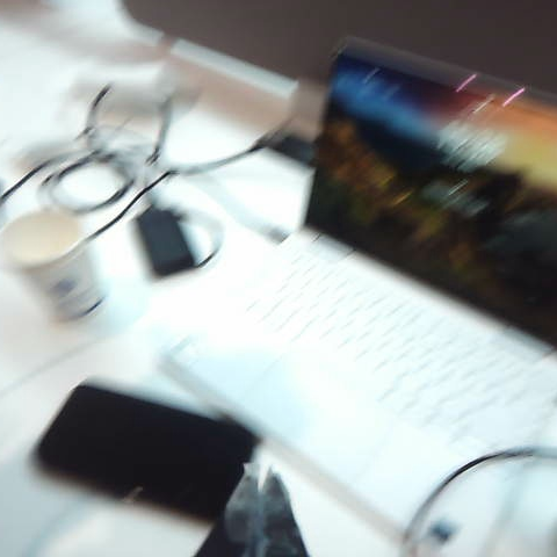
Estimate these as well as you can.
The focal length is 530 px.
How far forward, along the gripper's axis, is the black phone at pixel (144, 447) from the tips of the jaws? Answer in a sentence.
Along the gripper's pointing direction, the black phone at pixel (144, 447) lies ahead of the fingertips by 0.218 metres.

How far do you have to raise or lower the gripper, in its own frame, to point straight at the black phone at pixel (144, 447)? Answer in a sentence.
The up/down offset of the black phone at pixel (144, 447) from the tool axis, in the gripper's frame, is 0.247 metres down.

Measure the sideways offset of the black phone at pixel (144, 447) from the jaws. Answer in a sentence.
Relative to the jaws, the side-to-side position of the black phone at pixel (144, 447) is 0.122 metres to the left.

